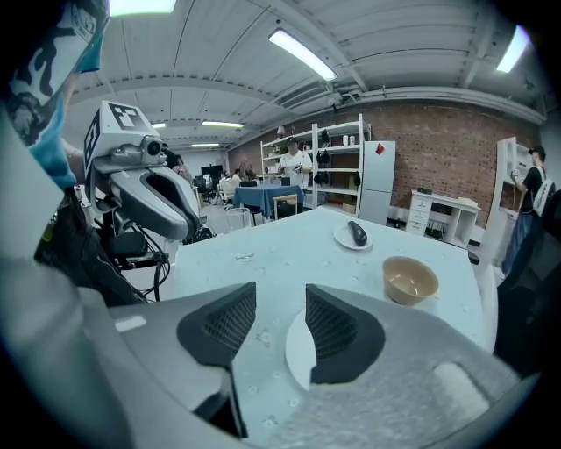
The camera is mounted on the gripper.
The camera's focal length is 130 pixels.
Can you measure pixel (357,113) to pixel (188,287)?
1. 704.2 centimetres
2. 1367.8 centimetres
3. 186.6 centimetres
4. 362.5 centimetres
4
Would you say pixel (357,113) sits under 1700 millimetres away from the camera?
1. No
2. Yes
1
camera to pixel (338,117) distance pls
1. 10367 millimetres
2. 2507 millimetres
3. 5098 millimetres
2
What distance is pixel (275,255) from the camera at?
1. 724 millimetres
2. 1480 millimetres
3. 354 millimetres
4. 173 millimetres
3
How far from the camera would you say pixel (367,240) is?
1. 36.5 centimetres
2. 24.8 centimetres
1
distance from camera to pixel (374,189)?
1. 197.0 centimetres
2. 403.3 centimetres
1
